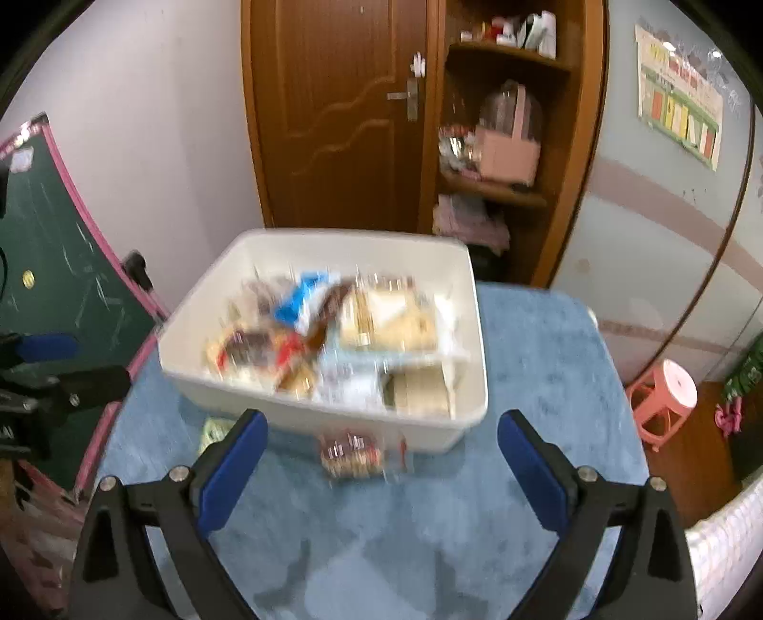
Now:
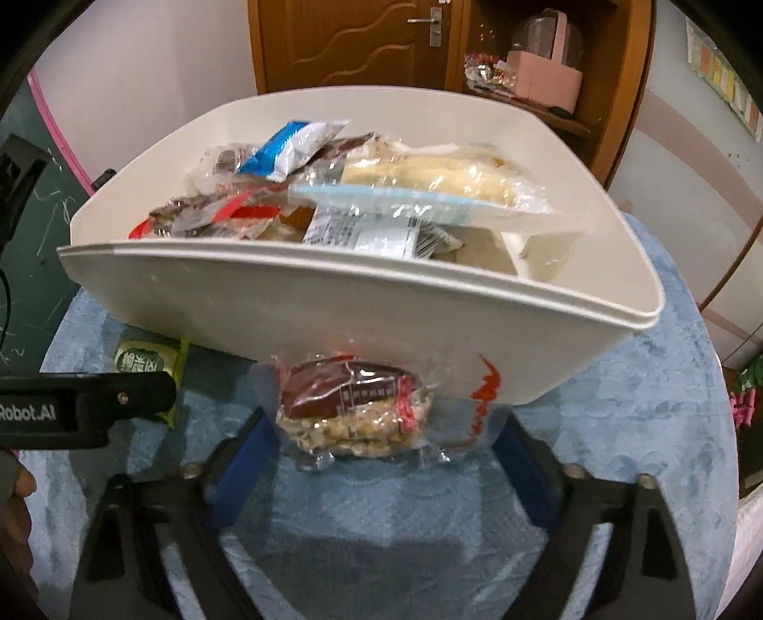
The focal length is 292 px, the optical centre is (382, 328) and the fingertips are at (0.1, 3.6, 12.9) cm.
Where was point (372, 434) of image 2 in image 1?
[360, 467]
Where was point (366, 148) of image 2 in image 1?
[352, 309]
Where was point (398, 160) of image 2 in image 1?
[371, 325]
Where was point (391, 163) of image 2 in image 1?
[367, 326]
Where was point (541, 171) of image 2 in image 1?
[464, 304]
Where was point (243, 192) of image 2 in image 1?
[284, 342]
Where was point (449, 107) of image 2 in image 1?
[411, 249]
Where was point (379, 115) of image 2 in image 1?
[362, 254]
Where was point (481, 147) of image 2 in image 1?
[418, 307]
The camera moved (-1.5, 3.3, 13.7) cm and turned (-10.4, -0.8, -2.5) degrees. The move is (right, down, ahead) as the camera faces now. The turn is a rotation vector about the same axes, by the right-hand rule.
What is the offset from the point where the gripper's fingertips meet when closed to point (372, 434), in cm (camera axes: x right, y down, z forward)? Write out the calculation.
In image 1: (360, 467)
Lens distortion: too large to triangulate
Estimated depth: about 8.6 cm
Right of the camera: about -0.3 cm
Down from the camera: about 3.3 cm
From the fingertips = (right, down, depth) - fingertips = (-0.3, 3.3, 8.6) - (0.1, 3.6, 12.9) = (-0.4, -0.3, -4.3) cm
Between the fingers? maybe
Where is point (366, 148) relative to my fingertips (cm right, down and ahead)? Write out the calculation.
In image 1: (352, 309)
Lens distortion: too large to triangulate
Estimated depth: about 15.5 cm
Right of the camera: about -0.9 cm
Down from the camera: about -11.1 cm
From the fingertips = (right, down, depth) - fingertips = (-0.9, -11.1, 15.5) - (0.1, 3.6, 12.9) = (-1.0, -14.7, 2.6) cm
Between the fingers? no
